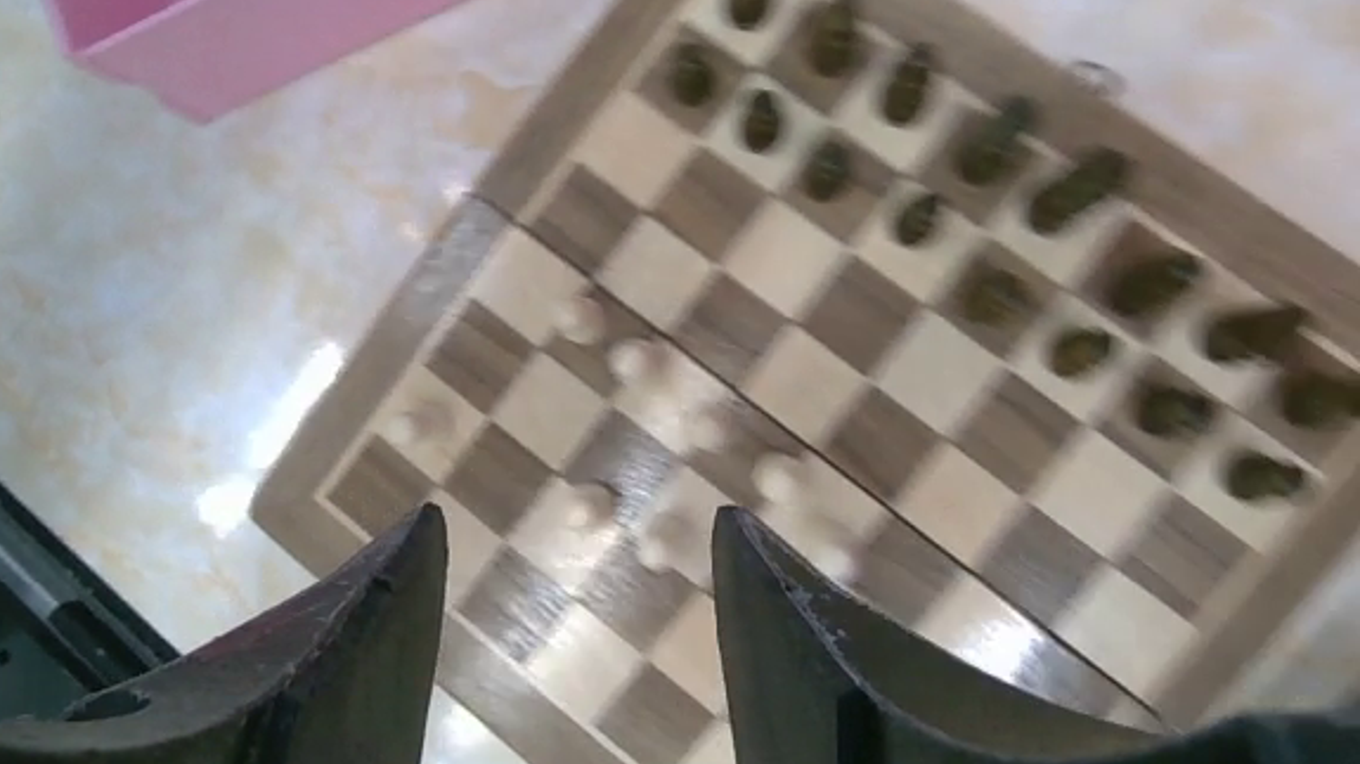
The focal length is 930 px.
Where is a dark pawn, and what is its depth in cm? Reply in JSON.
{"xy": [1257, 476], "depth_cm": 26.9}
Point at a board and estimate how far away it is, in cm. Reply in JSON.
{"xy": [1079, 552], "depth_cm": 28.6}
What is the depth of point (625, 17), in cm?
31.5
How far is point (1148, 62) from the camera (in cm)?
31.0
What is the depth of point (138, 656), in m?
0.38
